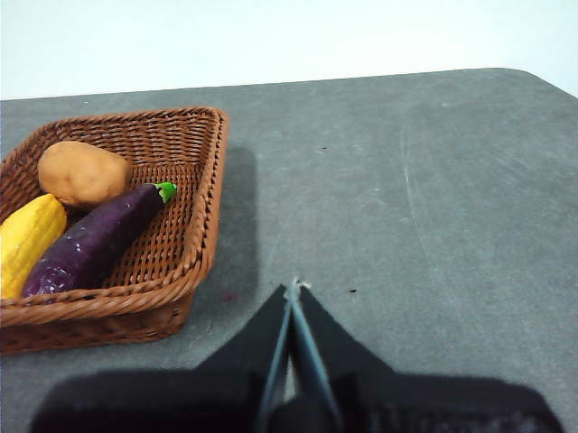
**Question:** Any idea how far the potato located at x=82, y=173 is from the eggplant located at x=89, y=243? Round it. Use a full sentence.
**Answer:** The distance of the potato located at x=82, y=173 from the eggplant located at x=89, y=243 is about 8 centimeters.

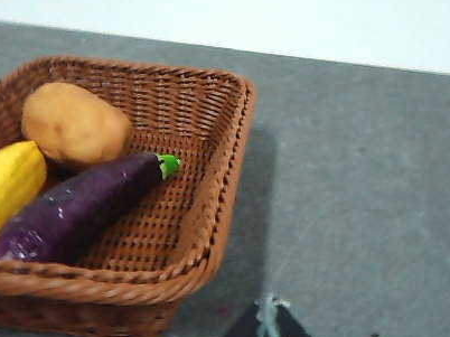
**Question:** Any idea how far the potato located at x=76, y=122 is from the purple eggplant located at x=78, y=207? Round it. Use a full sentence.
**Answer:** The distance of the potato located at x=76, y=122 from the purple eggplant located at x=78, y=207 is about 8 centimeters.

